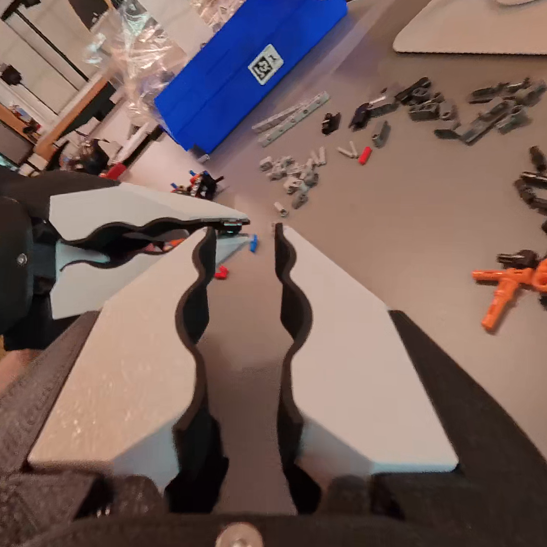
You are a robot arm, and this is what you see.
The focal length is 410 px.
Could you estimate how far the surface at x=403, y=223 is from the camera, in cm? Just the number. 25.8
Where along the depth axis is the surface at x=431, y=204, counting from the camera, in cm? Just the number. 25.2
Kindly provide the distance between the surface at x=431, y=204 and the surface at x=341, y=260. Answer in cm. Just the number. 6.4
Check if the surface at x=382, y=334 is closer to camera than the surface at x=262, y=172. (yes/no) Yes.
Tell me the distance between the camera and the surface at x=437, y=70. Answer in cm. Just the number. 33.0
